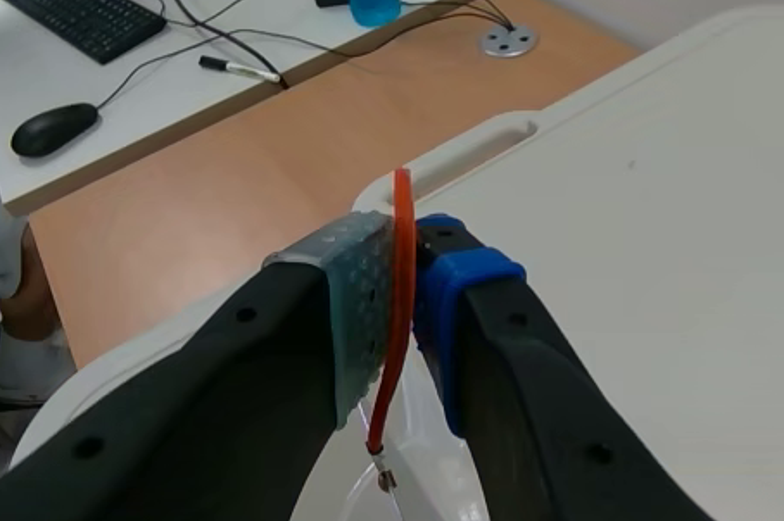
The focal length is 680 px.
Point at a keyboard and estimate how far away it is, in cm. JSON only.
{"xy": [83, 7], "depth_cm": 105.6}
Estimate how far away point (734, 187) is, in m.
0.36
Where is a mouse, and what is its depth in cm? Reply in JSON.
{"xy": [49, 126], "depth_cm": 82.1}
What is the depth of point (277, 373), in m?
0.09
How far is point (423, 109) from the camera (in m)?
0.80
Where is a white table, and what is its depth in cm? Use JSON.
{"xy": [733, 213], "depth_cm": 34.8}
